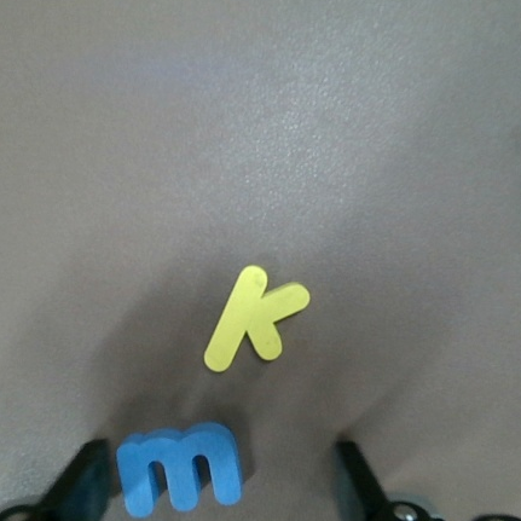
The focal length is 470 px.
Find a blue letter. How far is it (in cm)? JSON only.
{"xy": [174, 450], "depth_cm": 14.1}
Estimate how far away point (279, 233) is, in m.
0.142
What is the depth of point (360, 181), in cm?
14.0
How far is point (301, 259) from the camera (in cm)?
14.3
